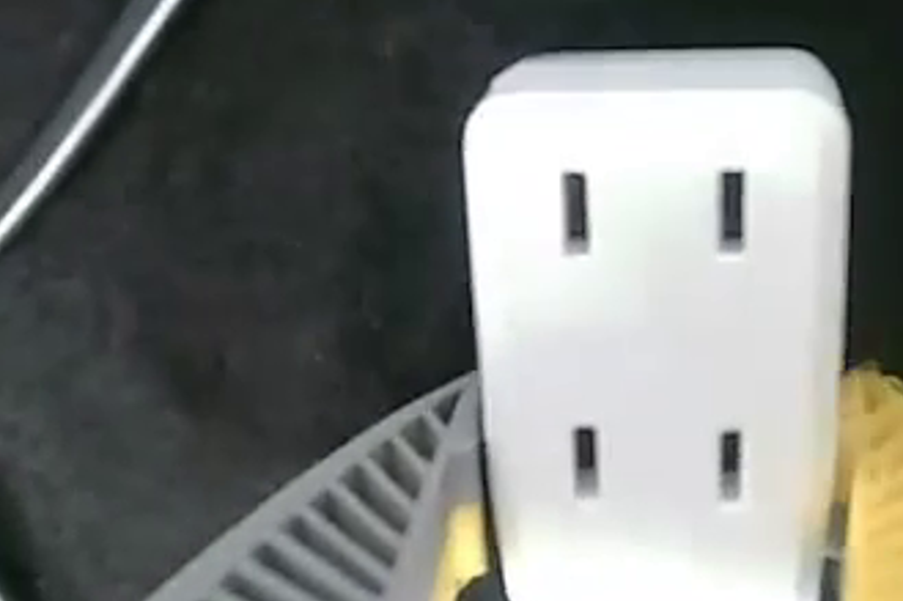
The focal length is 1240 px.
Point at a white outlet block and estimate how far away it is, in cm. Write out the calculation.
Position in the image: (662, 322)
Edge pixels: (478, 358), (841, 358)
Apparent size = 841 - 478 = 363 px
Physical size ≈ 3.1 cm
Depth = focal length · physical size / apparent size = 1240 · 3.1 / 363 = 10.6 cm
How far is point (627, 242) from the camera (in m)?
0.102
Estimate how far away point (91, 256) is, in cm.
13.9
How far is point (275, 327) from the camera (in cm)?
13.7
